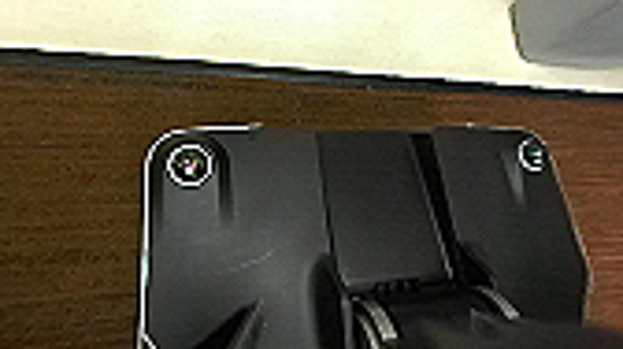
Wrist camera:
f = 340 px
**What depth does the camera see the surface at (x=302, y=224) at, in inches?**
17.5

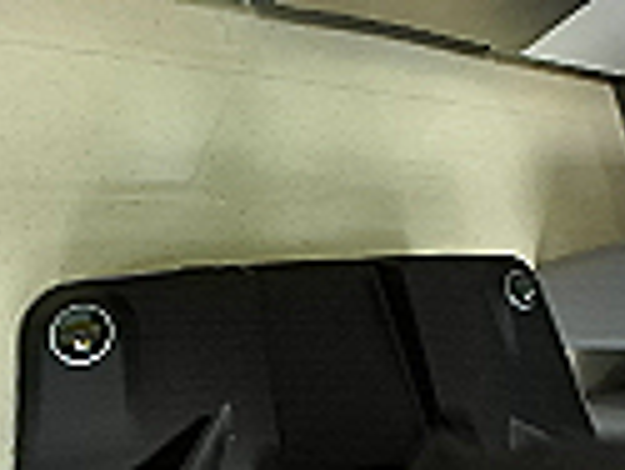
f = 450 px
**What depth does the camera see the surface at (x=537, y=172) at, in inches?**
46.3

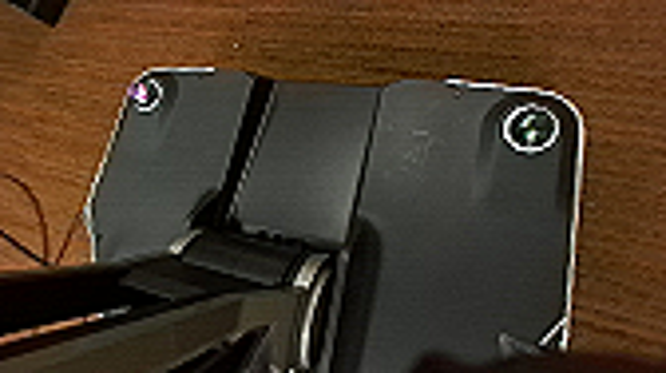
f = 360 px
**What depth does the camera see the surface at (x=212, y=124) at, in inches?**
20.5

